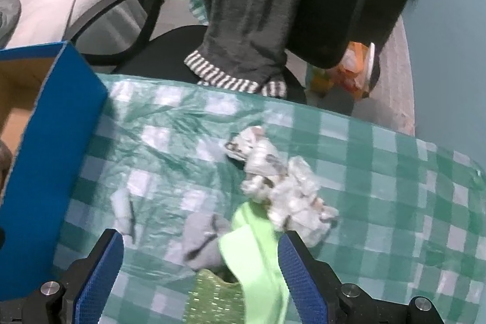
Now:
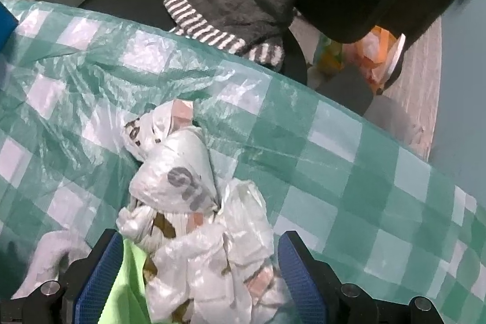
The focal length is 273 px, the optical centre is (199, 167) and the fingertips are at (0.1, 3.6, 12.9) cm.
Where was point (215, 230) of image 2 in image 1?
[291, 179]
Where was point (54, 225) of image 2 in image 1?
[188, 213]
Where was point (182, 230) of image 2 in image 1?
[276, 182]
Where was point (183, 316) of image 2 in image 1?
[288, 224]
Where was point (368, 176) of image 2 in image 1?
[358, 146]
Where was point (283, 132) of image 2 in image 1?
[307, 133]
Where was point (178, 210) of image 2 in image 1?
[273, 173]
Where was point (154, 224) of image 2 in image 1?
[263, 183]
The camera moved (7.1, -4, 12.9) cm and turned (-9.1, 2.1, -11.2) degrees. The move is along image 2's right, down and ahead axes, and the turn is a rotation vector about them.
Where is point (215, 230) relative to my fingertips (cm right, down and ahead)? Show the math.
Same point in image 1: (291, 179)
Lens distortion: small
Without the rotation = (291, 179) rotated by (9.1, -2.1, 11.2) degrees = (280, 152)
Parallax in y = 152 - 230 = -78 px
Pixels from centre = 152 - 167 = -15 px
Depth = (focal length * move down - pixels from centre * move ahead) / parallax = (273 * (-4) - (-15) * 12.9) / (-78) = (-1092 - (-193.5)) / (-78) = -898.5 / (-78) = 11.5 cm
Right of the camera = (x - centre x) * depth / focal length = (215 - 199) * 11.5 / 273 = 0.7 cm
Down from the camera = (y - centre y) * depth / focal length = (230 - 167) * 11.5 / 273 = 2.7 cm
From the fingertips = (right, down, depth) - fingertips = (0.7, 2.7, 11.5) - (0.1, 3.6, 12.9) = (0.6, -0.9, -1.4) cm
Between the fingers? maybe
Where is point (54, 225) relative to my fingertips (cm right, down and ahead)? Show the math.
Same point in image 1: (188, 213)
Lens distortion: too large to triangulate
Estimated depth ≈ 16.4 cm
Right of the camera ≈ -9.9 cm
Down from the camera ≈ 4.0 cm
From the fingertips = (right, down, depth) - fingertips = (-9.9, 4.0, 16.4) - (0.1, 3.6, 12.9) = (-10.0, 0.4, 3.5) cm
Between the fingers? no
